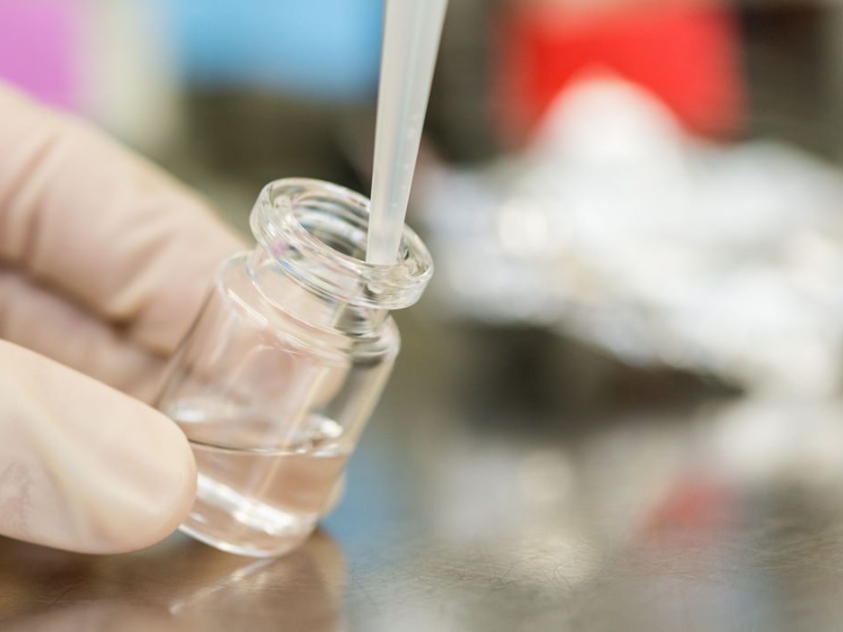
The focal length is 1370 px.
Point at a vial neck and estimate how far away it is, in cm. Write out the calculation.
Pixel: (310, 295)
Edge pixels: (247, 263), (376, 330)
Span in pixels = sqrt((376 - 247)**2 + (330 - 263)**2) = 145 px
Actual span ~ 1.5 cm
Depth = focal length * actual span / span in pixels = 1370 * 1.5 / 145 = 14.2 cm
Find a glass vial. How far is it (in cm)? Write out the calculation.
Pixel: (287, 365)
Edge pixels: (228, 549), (342, 189)
Span in pixels = sqrt((342 - 228)**2 + (549 - 189)**2) = 378 px
Actual span ~ 4.1 cm
Depth = focal length * actual span / span in pixels = 1370 * 4.1 / 378 = 14.9 cm
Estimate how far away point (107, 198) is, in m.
0.177
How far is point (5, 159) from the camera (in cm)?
17.7
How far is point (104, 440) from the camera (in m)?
0.136
